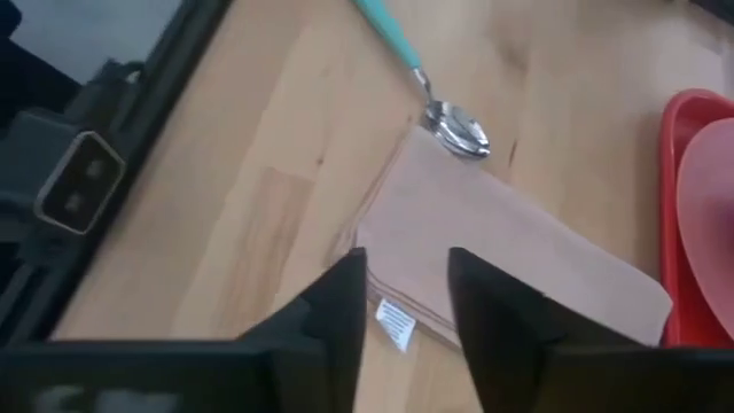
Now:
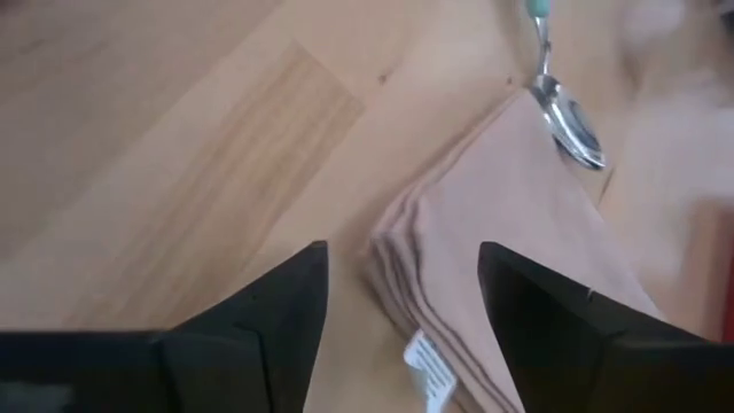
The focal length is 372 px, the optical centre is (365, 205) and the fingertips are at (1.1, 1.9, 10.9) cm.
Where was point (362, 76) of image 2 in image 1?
[307, 164]
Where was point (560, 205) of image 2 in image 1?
[470, 189]
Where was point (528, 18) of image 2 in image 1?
[410, 71]
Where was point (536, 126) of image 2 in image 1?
[431, 147]
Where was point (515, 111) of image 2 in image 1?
[411, 144]
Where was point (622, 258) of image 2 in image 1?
[536, 208]
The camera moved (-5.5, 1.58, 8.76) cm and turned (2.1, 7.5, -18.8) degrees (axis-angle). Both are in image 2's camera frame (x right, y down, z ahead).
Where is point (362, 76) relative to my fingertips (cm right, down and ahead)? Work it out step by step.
Match in image 1: (307, 164)
Lens distortion: small
With the camera's turn undone = (307, 164) rotated by (-2.1, -7.5, 18.8) degrees = (272, 152)
Parallax in x = 272 - 362 = -90 px
Pixels from centre = 272 - 365 = -93 px
Depth = (focal length * move right - pixels from centre * move ahead) / parallax = (372 * (-5.5) - (-93) * 8.76) / (-90) = (-2046 - (-814.68)) / (-90) = -1231.32 / (-90) = 13.7 cm
Right of the camera = (x - centre x) * depth / focal length = (362 - 365) * 13.7 / 372 = -0.1 cm
Down from the camera = (y - centre y) * depth / focal length = (76 - 205) * 13.7 / 372 = -4.8 cm
From the fingertips = (right, down, depth) - fingertips = (-0.1, -4.8, 13.7) - (1.1, 1.9, 10.9) = (-1.2, -6.7, 2.8) cm
Would closing now pinch that exact spot? no
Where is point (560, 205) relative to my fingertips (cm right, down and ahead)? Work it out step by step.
Match in image 1: (470, 189)
Lens distortion: small
With the camera's turn undone = (470, 189) rotated by (-2.1, -7.5, 18.8) degrees = (417, 229)
Parallax in x = 417 - 560 = -143 px
Pixels from centre = 417 - 365 = 52 px
Depth = (focal length * move right - pixels from centre * move ahead) / parallax = (372 * (-5.5) - 52 * 8.76) / (-143) = (-2046 - 455.52) / (-143) = -2501.52 / (-143) = 17.5 cm
Right of the camera = (x - centre x) * depth / focal length = (560 - 365) * 17.5 / 372 = 9.2 cm
Down from the camera = (y - centre y) * depth / focal length = (205 - 205) * 17.5 / 372 = 0.0 cm
From the fingertips = (right, down, depth) - fingertips = (9.2, 0.0, 17.5) - (1.1, 1.9, 10.9) = (8.1, -1.9, 6.6) cm
Would closing now pinch that exact spot? no
